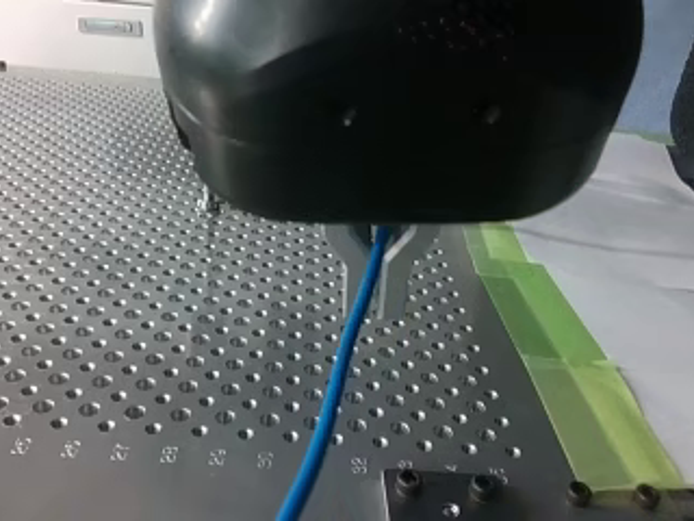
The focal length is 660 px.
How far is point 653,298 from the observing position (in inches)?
17.98

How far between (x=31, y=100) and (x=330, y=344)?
520mm

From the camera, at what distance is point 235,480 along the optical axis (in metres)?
0.262

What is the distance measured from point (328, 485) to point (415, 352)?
11.1 cm

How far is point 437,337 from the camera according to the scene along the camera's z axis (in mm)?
374

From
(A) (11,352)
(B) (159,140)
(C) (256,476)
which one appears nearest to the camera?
(C) (256,476)

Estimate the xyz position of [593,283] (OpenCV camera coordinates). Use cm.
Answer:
(17.1, 1.6, 46.6)

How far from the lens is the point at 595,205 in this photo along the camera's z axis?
24.85 inches

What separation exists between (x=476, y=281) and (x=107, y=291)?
9.19 inches

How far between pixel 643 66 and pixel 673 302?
71.4cm

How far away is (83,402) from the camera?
292 millimetres

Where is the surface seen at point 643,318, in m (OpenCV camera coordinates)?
(0.188, 0.037, 0.428)

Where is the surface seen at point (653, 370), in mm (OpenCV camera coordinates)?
(171, 61, 373)

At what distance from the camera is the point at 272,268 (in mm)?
425

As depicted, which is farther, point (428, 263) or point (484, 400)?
point (428, 263)

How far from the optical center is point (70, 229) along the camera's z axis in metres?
0.444

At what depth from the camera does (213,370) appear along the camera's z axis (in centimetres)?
32.3

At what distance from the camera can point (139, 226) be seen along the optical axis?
0.458m

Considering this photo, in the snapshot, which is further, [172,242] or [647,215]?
[647,215]

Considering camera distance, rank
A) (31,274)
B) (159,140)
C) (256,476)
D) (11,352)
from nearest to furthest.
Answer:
(256,476), (11,352), (31,274), (159,140)

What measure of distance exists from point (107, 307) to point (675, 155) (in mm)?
734

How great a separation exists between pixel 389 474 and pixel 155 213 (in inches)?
11.48
